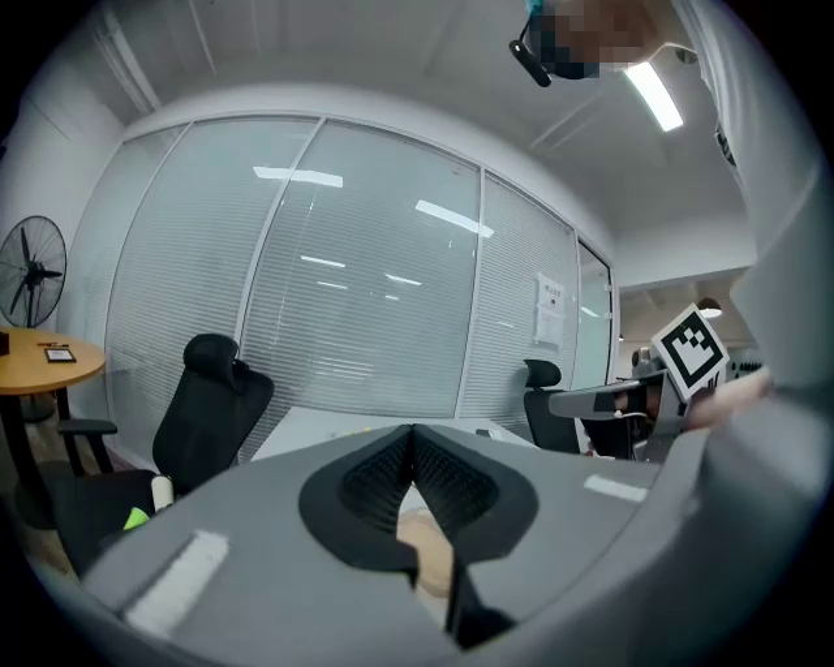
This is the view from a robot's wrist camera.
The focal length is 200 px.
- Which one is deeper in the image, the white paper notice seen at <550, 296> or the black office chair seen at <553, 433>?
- The white paper notice
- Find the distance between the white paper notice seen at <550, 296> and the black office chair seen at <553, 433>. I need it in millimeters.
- 950 millimeters
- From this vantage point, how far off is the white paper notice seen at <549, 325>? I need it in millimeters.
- 1264 millimeters
